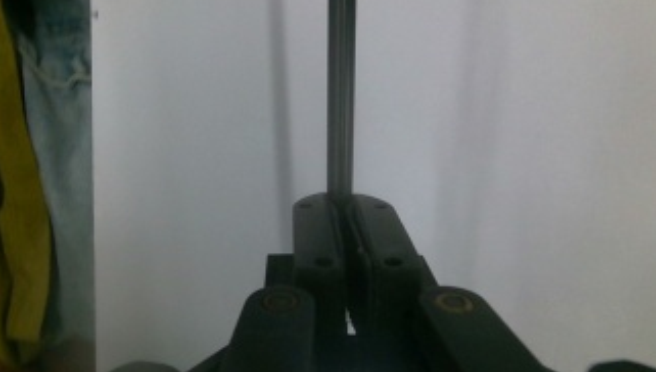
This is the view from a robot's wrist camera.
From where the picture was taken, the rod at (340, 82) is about 93 mm away.
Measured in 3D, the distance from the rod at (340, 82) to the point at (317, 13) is 96 mm.
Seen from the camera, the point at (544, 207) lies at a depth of 177 mm.
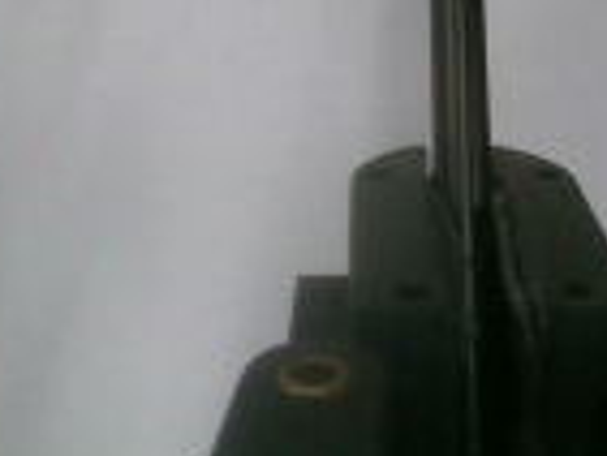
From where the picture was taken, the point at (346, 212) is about 177 mm away.
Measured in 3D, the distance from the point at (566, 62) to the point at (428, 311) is 138 mm.
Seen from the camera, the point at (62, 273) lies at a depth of 162 mm.
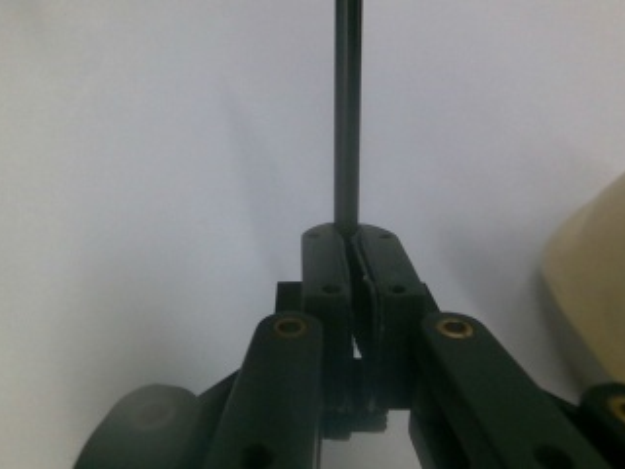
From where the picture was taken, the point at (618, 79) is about 212 mm away.
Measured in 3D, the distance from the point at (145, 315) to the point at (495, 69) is 205 mm.
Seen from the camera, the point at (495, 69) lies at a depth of 217 mm.
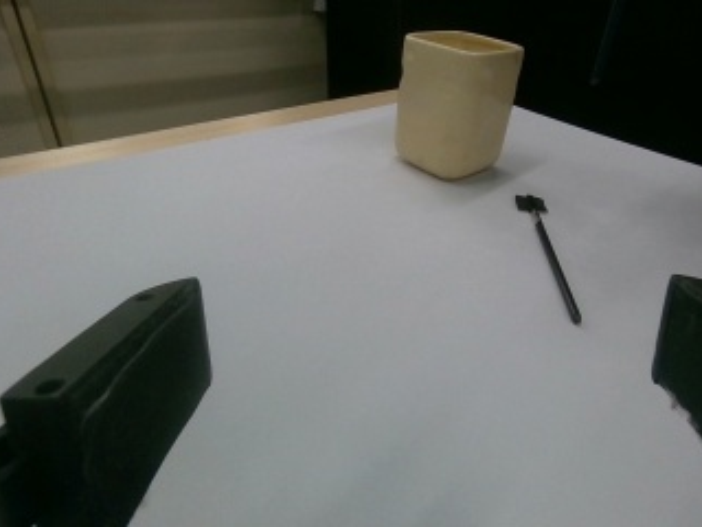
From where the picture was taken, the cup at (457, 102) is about 377 mm away.
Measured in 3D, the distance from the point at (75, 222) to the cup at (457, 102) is 294 mm.
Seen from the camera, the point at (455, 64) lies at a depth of 364 mm.
